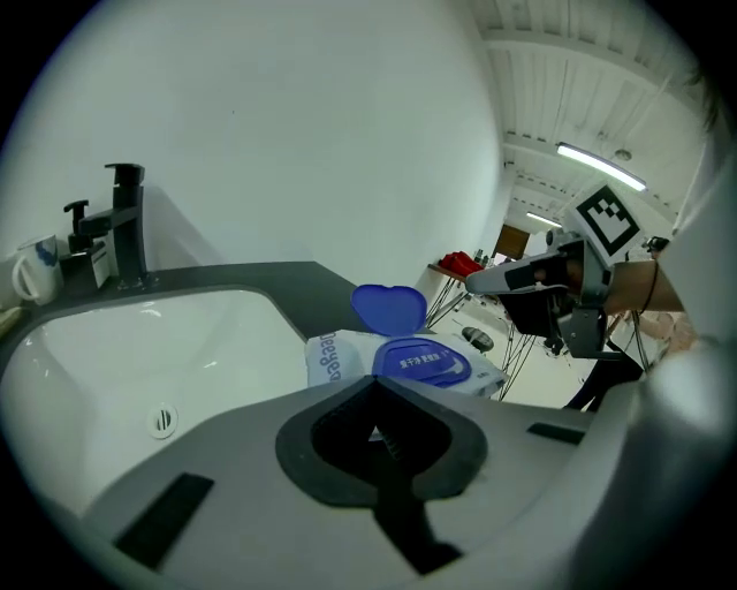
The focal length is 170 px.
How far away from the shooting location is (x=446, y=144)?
0.724m

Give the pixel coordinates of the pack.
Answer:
(344,358)

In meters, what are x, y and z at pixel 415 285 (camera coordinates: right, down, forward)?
(0.298, -0.058, 1.151)

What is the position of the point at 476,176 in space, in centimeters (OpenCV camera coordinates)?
(96.1, -107.0, 126.8)

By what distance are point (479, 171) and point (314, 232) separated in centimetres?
179.2

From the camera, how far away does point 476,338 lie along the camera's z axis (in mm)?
1610

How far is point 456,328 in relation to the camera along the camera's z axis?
2280 millimetres

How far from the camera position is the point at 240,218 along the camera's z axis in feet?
0.947

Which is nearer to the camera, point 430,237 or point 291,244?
point 291,244

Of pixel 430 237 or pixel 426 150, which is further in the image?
pixel 430 237

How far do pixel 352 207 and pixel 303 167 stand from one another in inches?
7.69

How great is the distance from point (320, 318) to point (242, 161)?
33.8cm

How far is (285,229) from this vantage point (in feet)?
1.234

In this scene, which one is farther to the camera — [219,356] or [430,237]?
[430,237]

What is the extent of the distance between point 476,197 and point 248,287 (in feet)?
6.586

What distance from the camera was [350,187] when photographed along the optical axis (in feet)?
1.505

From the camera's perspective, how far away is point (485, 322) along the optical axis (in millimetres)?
2774

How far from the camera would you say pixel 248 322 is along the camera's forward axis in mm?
241
